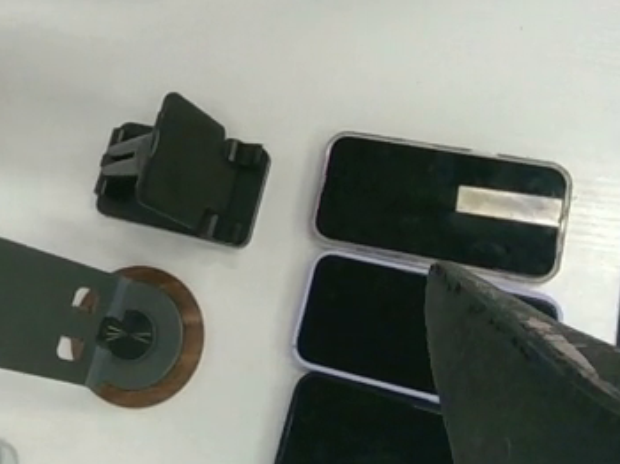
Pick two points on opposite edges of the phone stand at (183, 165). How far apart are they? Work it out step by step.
Real size ≈ 10.7 cm
Edges: (108, 146), (263, 185)
Size in the image = √((263 - 108)² + (185 - 146)²) = 160 px
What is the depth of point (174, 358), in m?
0.497
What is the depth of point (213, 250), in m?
0.518
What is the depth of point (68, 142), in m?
0.571
